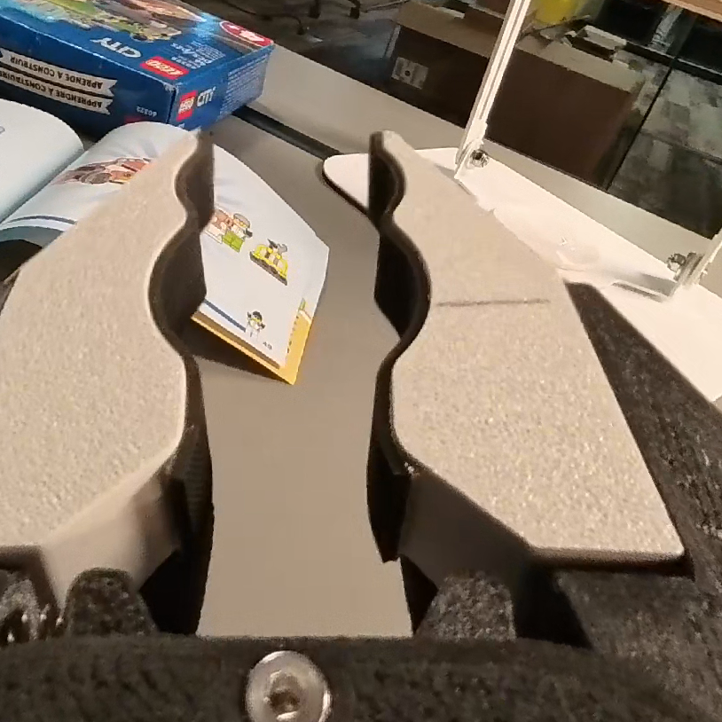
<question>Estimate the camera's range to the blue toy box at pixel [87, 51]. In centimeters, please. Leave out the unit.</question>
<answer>31.3</answer>
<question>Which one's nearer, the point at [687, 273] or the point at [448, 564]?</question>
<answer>point at [448, 564]</answer>
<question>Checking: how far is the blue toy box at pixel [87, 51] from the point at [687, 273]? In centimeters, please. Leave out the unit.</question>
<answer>32.8</answer>
